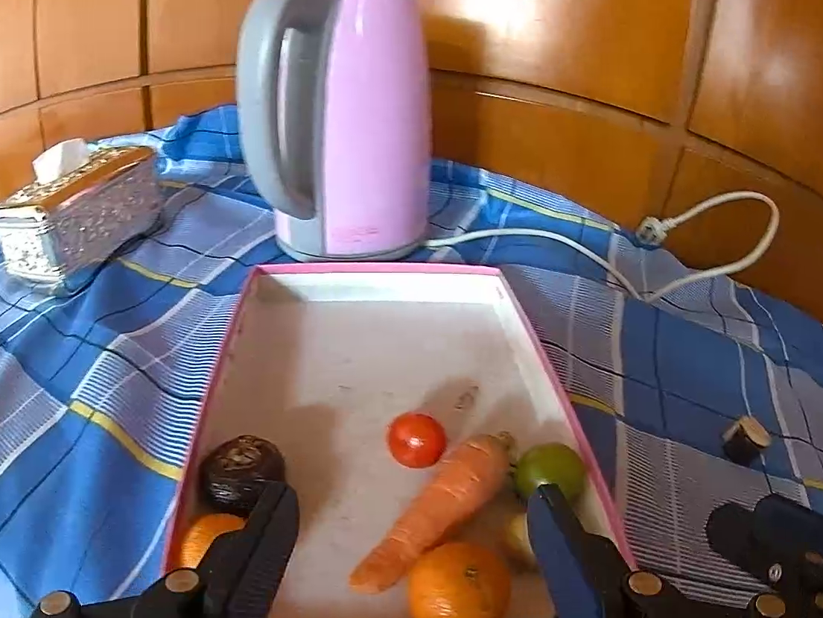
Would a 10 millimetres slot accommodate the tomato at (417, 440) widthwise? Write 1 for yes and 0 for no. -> 0
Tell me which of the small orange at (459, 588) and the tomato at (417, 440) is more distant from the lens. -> tomato
